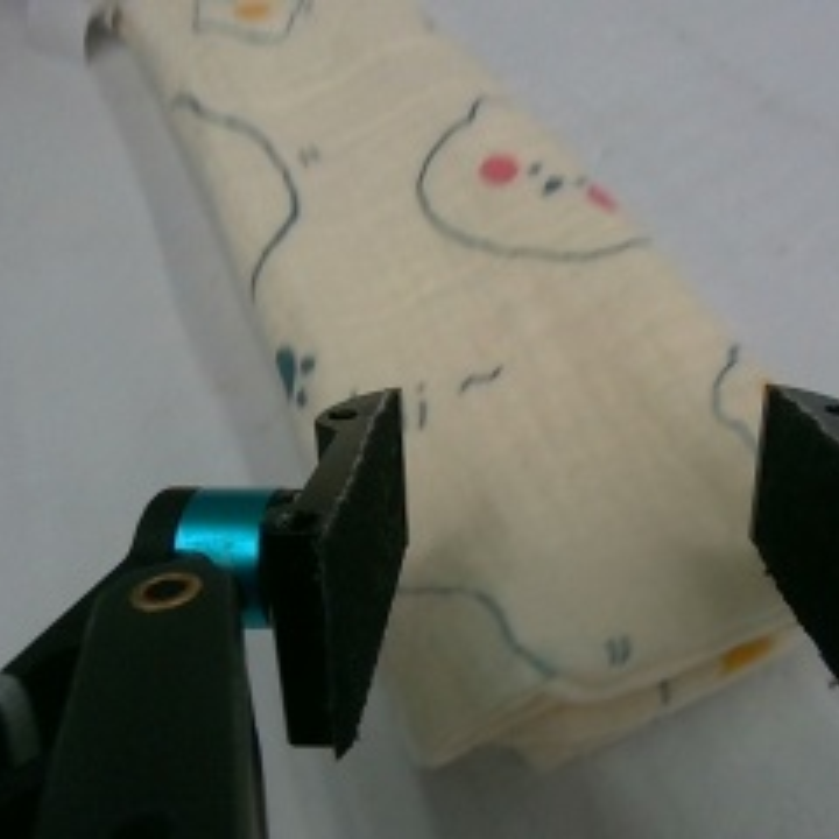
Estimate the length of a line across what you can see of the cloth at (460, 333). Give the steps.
Actual size ≈ 6.3 cm
Edge pixels: (293, 402), (655, 253)
Size in the image = √((655 - 293)² + (402 - 253)²) = 391 px
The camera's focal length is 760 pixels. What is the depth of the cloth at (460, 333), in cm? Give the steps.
Depth = focal length · actual size / size in the image = 760 · 6.3 / 391 = 12.2 cm
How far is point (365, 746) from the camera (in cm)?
11.3
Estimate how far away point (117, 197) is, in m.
0.193
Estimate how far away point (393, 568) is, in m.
0.085
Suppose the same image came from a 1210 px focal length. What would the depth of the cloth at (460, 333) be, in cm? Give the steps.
Depth = focal length · actual size / size in the image = 1210 · 6.3 / 391 = 19.5 cm
